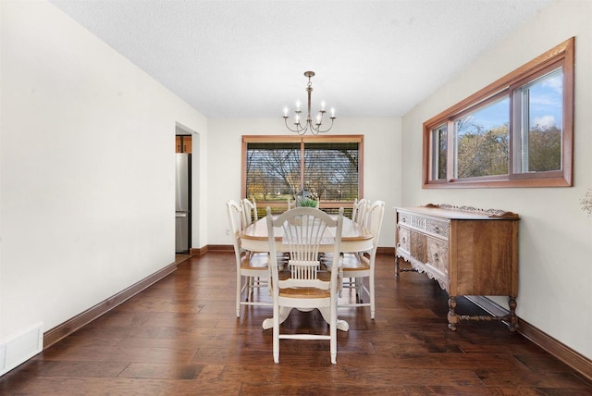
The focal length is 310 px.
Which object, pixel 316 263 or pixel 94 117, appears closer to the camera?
pixel 316 263

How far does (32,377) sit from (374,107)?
15.6 feet

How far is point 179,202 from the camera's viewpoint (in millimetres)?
5305

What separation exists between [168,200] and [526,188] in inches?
153

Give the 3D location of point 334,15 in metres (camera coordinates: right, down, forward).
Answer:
(0.29, -1.36, 2.30)

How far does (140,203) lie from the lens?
3396 mm

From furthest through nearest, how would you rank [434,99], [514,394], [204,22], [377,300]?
[434,99]
[377,300]
[204,22]
[514,394]

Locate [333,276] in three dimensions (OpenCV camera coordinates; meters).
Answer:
(0.24, 0.50, 1.97)

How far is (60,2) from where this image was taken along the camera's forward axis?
2.20m

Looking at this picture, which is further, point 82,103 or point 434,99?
point 434,99

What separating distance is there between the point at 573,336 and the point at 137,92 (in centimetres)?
425

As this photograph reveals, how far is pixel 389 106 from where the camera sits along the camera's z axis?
4766 millimetres

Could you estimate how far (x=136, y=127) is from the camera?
131 inches

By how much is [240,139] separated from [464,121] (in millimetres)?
3557

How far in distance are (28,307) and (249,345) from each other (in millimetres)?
1467

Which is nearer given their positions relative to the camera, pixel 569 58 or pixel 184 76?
pixel 569 58

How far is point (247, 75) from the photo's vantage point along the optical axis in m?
3.51

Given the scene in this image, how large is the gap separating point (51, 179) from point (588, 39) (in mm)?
3639

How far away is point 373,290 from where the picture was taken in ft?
8.69

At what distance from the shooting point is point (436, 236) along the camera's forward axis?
2.71m

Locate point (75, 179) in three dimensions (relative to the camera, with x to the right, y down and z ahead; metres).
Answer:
(-1.73, -0.14, 2.42)

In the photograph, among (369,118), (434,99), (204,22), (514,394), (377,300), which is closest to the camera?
(514,394)

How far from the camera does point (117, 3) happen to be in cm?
222
